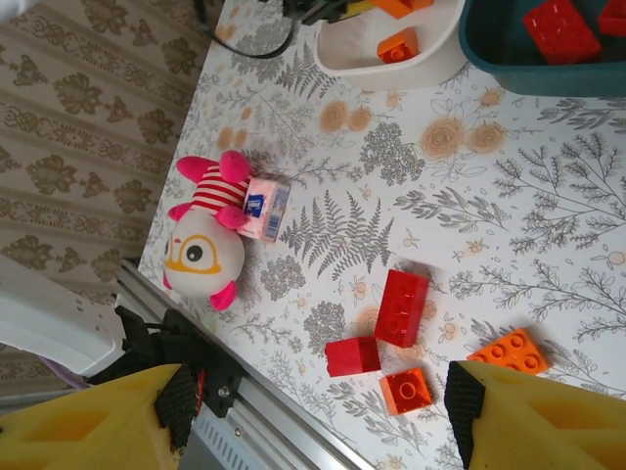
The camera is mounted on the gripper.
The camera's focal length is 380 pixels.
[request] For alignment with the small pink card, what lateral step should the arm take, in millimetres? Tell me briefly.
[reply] For the small pink card: 58 millimetres to the left.
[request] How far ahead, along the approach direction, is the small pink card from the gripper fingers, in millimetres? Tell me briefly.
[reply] That'd be 367 millimetres.
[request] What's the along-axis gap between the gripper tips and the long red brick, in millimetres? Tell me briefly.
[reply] 206 millimetres along the approach axis.
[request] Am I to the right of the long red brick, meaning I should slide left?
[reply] nope
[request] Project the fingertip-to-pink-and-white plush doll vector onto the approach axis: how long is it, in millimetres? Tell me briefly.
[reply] 348 millimetres from the fingertips.
